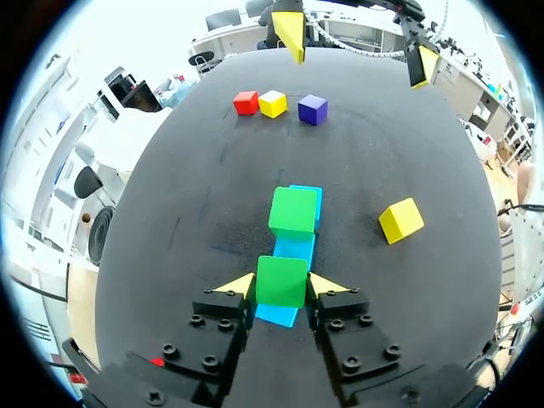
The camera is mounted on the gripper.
[request] Measure how far the surface at (322,319) and the green cube located at (282,276) are from each other. Measure in millimeters.
[reply] 45 mm
[request] Which would the camera see as farther away: the green cube located at (282,276) or the surface at (350,139)?
[reply] the surface at (350,139)
[request] Say which is more distant from the camera: the surface at (189,254) or the surface at (322,319).
[reply] the surface at (189,254)
[request] What depth does the camera see the surface at (298,311) at in millimeters?
[reply] 143 mm
[request] I'm wondering how far the surface at (350,139) is from the surface at (211,223). Measure in millimeters.
[reply] 204 mm
